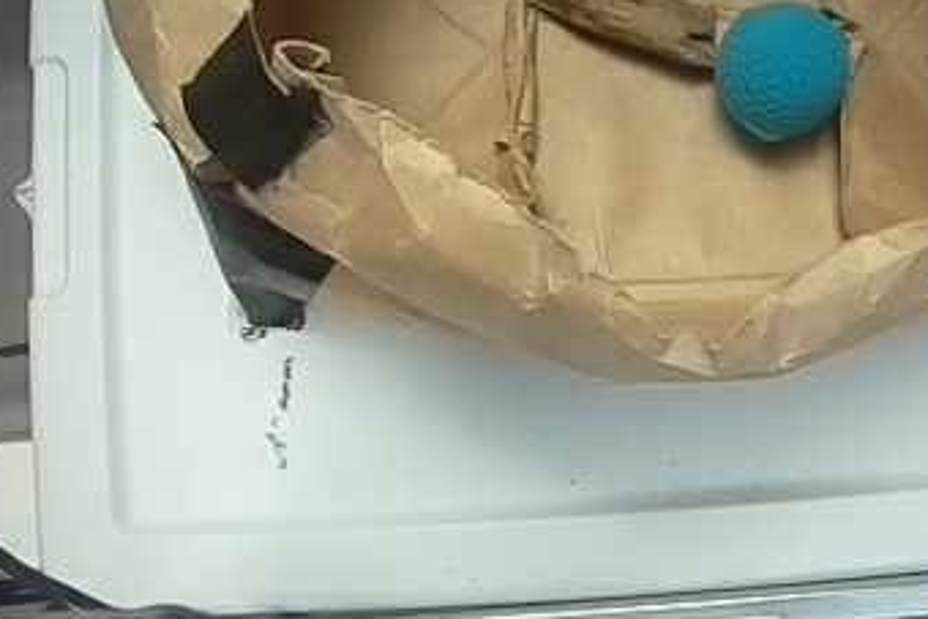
Operator: distance from camera to the blue ball?
Robot: About 0.261 metres
Operator: Let's figure out how wide the blue ball is.
Robot: About 0.039 metres
